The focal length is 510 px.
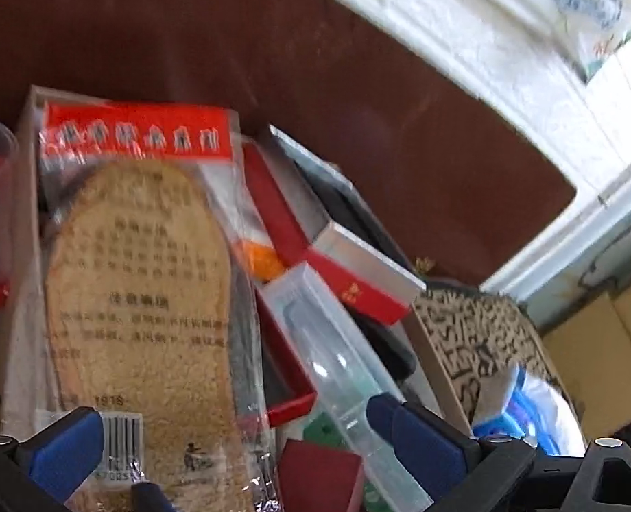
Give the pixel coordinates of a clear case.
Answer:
[333,367]

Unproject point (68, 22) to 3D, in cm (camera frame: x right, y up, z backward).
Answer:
(-13.7, 13.8, -24.9)

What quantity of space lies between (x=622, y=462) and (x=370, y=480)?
0.504 feet

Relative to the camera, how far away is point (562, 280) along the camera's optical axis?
3.727 feet

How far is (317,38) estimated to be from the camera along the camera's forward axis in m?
0.333

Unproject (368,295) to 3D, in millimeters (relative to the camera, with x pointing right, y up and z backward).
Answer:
(33, -24, -312)

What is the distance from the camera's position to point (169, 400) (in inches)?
6.52

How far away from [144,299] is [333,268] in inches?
5.04

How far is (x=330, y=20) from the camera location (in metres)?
0.326

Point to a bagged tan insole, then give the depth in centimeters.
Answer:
(141, 291), 18.8 centimeters

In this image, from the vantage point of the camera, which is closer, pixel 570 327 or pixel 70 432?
pixel 70 432

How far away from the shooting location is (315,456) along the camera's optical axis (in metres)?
0.202

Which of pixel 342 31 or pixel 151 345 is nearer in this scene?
pixel 151 345

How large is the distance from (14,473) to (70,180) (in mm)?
177

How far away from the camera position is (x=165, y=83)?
314 mm

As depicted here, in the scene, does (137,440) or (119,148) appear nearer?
(137,440)

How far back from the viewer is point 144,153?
253mm

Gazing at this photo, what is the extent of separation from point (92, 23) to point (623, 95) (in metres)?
0.674

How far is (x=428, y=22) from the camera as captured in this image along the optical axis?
0.389m
